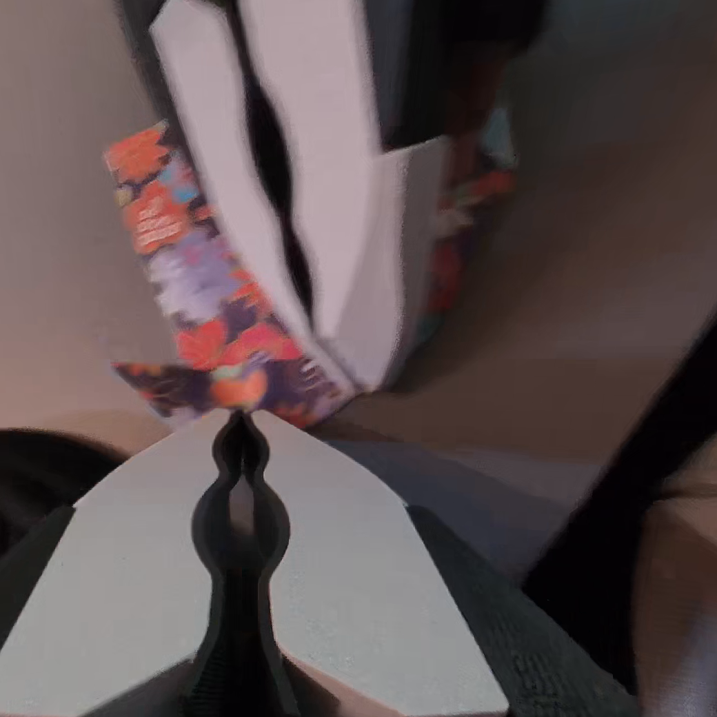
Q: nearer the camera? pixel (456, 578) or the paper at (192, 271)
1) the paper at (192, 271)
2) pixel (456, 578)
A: 2
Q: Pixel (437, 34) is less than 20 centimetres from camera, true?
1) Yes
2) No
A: 1
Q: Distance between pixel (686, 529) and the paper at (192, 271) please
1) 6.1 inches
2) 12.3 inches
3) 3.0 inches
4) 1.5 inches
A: 1
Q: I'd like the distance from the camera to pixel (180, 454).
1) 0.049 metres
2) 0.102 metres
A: 2
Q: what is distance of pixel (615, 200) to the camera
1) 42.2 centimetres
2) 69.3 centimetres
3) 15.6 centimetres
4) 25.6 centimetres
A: 3
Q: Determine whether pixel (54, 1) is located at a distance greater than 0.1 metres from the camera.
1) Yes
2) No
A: 1
